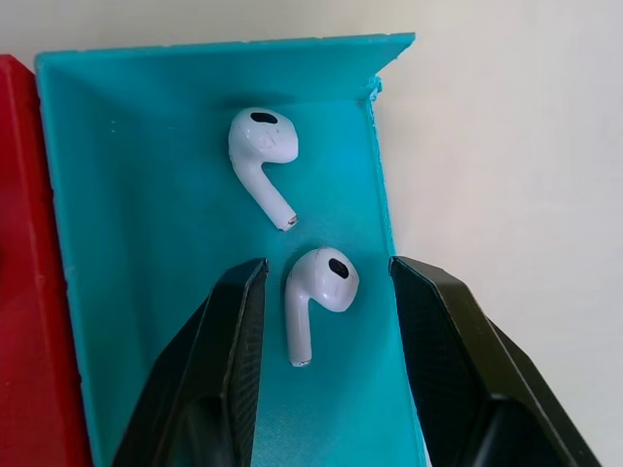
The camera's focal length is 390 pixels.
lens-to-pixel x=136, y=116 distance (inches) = 4.2
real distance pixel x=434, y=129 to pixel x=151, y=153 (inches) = 3.5
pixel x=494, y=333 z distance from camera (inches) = 2.5
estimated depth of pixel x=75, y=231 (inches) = 3.2
